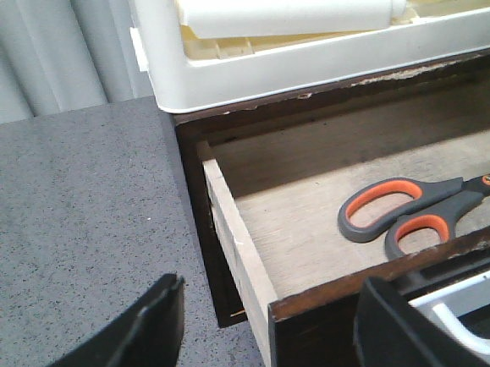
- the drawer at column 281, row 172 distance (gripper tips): 23 cm
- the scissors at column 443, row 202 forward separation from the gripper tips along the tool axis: 17 cm
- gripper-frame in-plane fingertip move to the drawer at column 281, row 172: 1 cm to the right; 4 cm down
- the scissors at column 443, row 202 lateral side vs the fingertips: right
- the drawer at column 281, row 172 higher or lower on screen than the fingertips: higher
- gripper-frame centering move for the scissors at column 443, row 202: 12 cm to the right; 4 cm down
